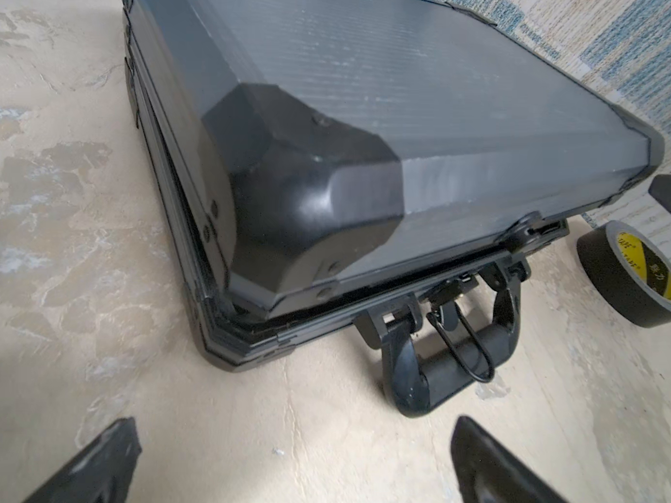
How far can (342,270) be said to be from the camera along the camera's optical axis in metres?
0.118

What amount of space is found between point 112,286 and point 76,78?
0.166 metres

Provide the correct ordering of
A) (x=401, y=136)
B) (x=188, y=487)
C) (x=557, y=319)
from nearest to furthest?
(x=401, y=136) < (x=188, y=487) < (x=557, y=319)

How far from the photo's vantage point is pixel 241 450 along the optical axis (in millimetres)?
155

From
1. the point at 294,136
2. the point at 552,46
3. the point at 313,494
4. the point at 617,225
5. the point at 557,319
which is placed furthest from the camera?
the point at 552,46

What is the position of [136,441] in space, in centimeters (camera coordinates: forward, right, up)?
(8.3, -5.4, -4.8)

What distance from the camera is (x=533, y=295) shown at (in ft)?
1.071

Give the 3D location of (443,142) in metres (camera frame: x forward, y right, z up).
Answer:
(0.126, 0.039, 0.038)

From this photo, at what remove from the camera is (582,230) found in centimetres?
43.6

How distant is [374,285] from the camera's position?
171 millimetres

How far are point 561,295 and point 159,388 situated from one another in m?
0.362

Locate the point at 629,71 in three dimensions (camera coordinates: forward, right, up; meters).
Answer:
(0.420, 0.336, 0.196)

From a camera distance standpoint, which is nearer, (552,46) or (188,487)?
(188,487)

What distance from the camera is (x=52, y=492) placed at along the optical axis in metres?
0.061

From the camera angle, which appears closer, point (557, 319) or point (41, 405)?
point (41, 405)

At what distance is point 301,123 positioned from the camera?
92 mm

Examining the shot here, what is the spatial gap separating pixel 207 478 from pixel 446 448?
141mm

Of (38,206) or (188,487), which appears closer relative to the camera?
(188,487)

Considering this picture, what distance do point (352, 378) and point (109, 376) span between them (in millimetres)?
132

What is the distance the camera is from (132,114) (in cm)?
22.0

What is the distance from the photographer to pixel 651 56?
0.404 m

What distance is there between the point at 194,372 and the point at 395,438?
0.120m

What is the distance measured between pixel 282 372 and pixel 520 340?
209 millimetres
